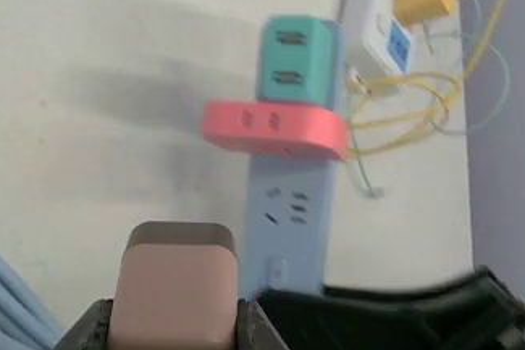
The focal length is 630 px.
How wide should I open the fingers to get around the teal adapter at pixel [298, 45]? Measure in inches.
~1.3 inches
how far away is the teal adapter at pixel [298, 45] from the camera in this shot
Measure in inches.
~11.2 inches
